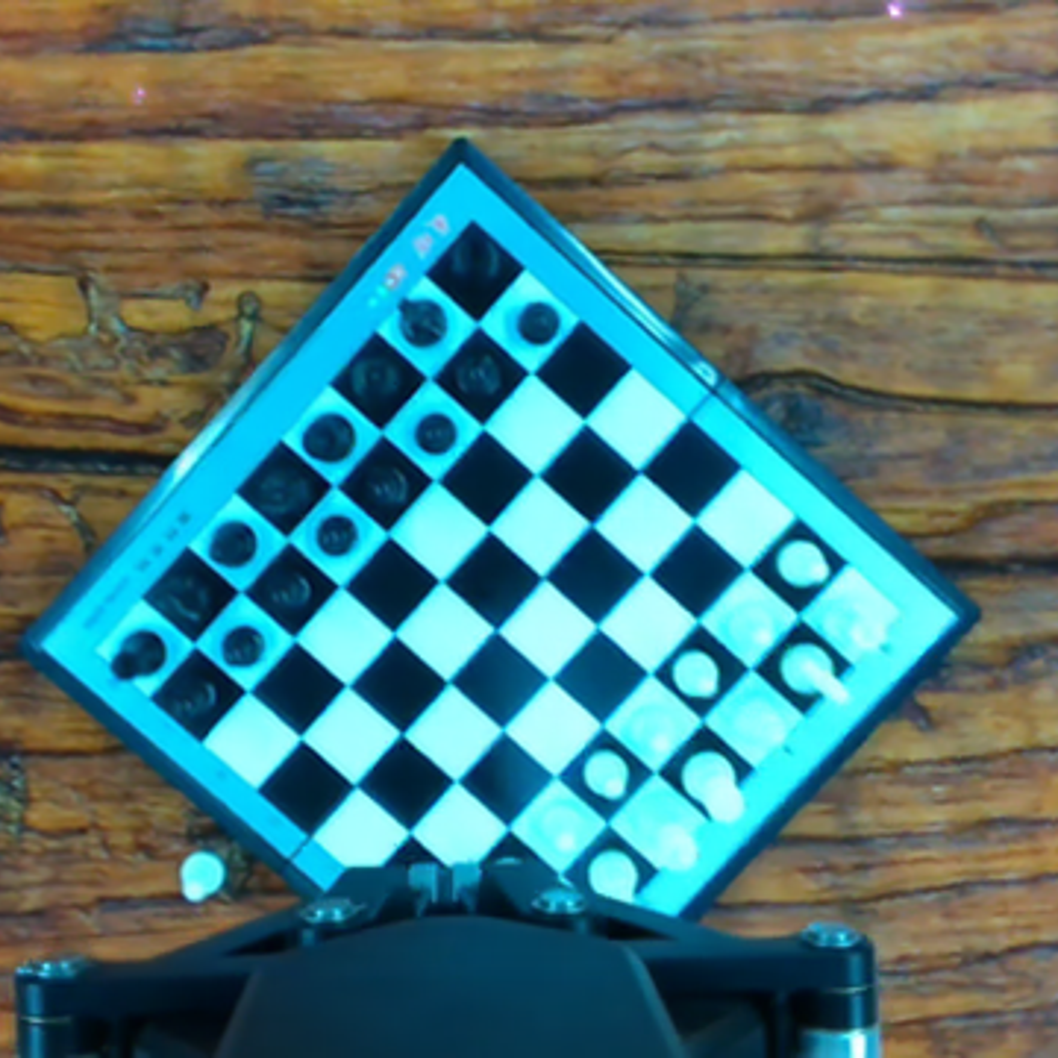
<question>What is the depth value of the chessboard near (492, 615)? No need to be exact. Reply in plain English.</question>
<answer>The distance from the camera to the chessboard near (492, 615) is 42 cm.</answer>
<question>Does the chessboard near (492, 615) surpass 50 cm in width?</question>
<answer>no</answer>
